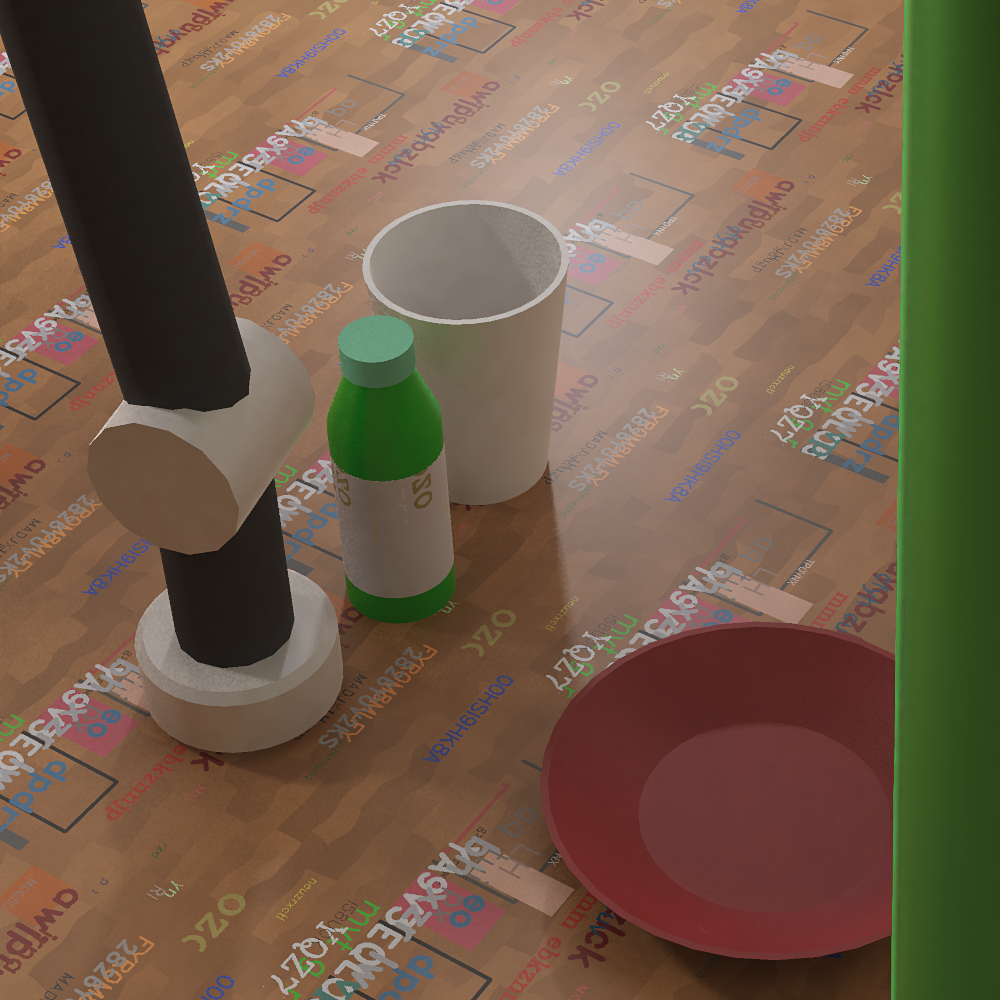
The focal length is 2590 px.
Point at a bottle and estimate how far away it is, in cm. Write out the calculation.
Position in the image: (389, 476)
Edge pixels: (332, 474), (445, 463)
Apparent size = sqrt((445 - 332)^2 + (474 - 463)^2) = 114 px
Actual size ≈ 4.6 cm
Distance = focal length * actual size / apparent size = 2590 * 4.6 / 114 = 104.5 cm
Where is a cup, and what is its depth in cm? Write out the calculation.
Position in the image: (481, 356)
Edge pixels: (439, 204), (545, 466)
Apparent size = sqrt((545 - 439)^2 + (466 - 204)^2) = 283 px
Actual size ≈ 12.6 cm
Distance = focal length * actual size / apparent size = 2590 * 12.6 / 283 = 115.3 cm
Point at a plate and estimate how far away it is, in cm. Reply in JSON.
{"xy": [734, 789], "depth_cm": 101.4}
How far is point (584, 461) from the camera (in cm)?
116.9
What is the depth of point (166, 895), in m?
0.994
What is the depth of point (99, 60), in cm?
85.9
